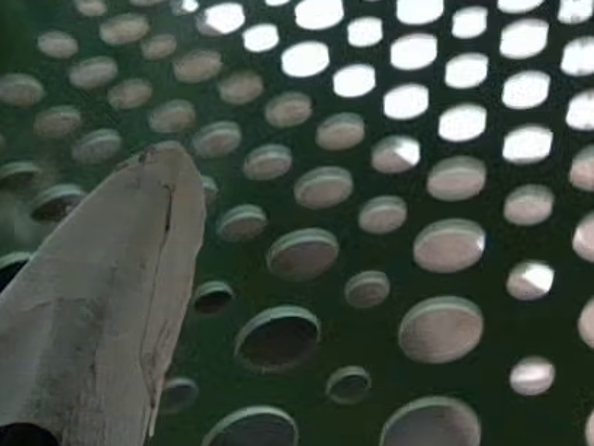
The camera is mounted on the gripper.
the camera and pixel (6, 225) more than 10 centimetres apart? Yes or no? yes
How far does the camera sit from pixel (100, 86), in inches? 13.9 inches
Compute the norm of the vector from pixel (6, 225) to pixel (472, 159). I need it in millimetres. 135 millimetres
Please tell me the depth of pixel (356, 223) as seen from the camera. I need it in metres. 0.265 metres
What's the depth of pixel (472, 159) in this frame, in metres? 0.271 metres
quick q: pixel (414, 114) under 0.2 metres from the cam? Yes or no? no
